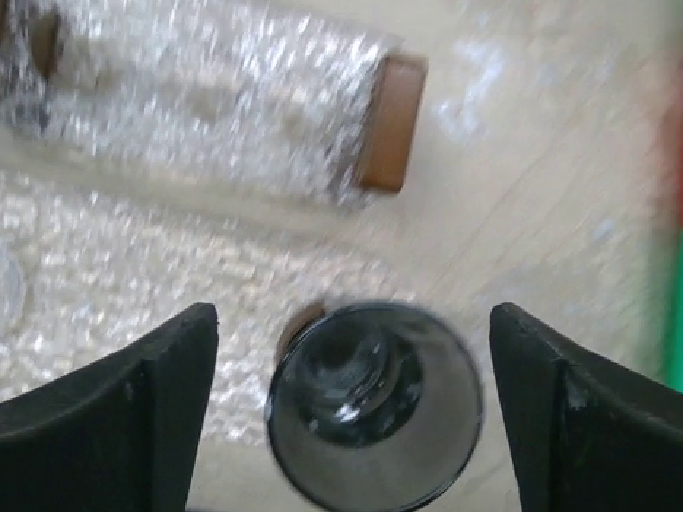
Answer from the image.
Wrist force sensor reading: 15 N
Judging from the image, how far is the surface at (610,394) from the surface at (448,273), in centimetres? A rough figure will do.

25 centimeters.

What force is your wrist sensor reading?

15 N

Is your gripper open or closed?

Open

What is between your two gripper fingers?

A dark, see-through cup

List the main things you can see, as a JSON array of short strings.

["dark translucent cup", "brown block", "clear textured sheet-like object", "two black gripper fingers", "red and green edge", "pale surface"]

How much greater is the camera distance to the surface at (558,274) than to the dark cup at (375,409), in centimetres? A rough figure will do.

6 centimeters.

